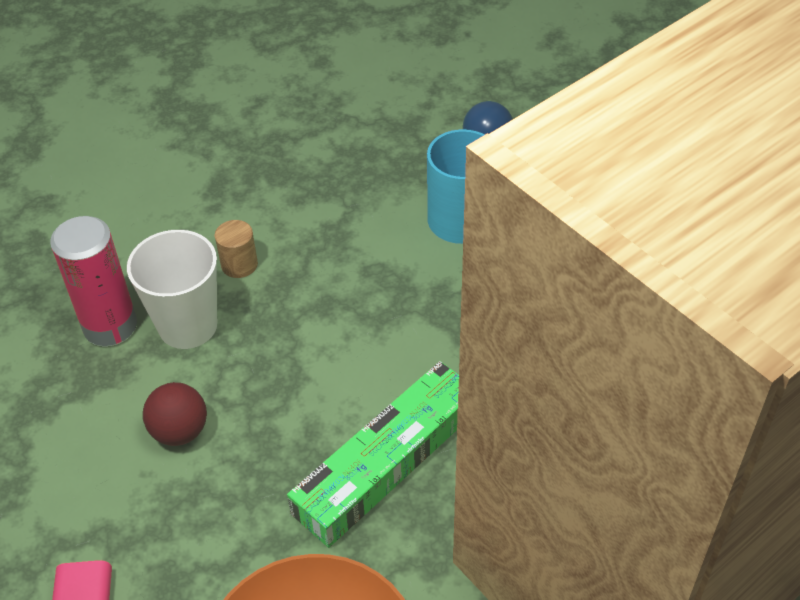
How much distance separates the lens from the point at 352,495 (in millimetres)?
976

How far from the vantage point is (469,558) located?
3.076 feet

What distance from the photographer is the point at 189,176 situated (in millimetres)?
1279

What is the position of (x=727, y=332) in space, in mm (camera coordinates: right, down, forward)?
(150, 15, 531)

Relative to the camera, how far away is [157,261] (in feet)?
3.642

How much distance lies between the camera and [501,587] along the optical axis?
91.4 cm

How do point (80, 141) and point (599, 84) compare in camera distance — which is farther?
point (80, 141)

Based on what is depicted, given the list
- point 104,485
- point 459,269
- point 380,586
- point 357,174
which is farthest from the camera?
point 357,174

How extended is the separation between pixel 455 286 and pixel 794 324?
2.126 ft

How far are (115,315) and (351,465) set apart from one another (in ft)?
0.917

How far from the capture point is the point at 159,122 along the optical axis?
1337mm

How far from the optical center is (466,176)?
63.0 centimetres

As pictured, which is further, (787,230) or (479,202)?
(479,202)

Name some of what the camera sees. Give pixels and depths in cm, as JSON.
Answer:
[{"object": "cup", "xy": [175, 273], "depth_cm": 112.9}, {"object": "box", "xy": [378, 457], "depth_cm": 100.0}]

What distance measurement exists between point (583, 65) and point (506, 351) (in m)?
0.771

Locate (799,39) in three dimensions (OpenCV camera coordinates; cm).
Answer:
(22.9, -14.9, 66.7)

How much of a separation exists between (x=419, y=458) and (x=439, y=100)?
1.623ft

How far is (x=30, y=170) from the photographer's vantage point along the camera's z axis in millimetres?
1290
